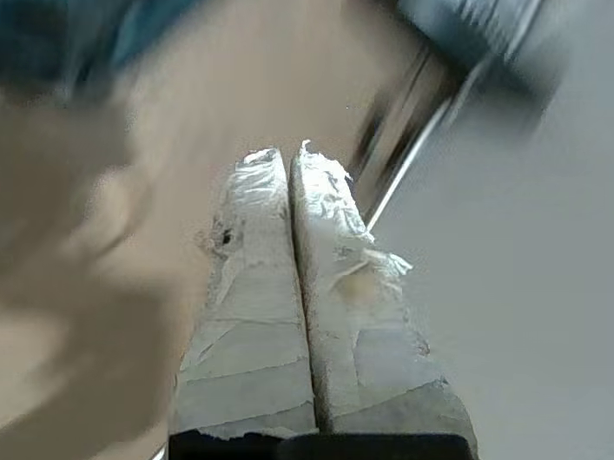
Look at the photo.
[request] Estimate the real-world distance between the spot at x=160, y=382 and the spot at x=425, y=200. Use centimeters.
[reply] 36.2 centimeters
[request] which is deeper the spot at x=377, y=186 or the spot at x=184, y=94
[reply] the spot at x=377, y=186
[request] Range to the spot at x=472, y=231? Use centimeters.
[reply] 63.0 centimeters
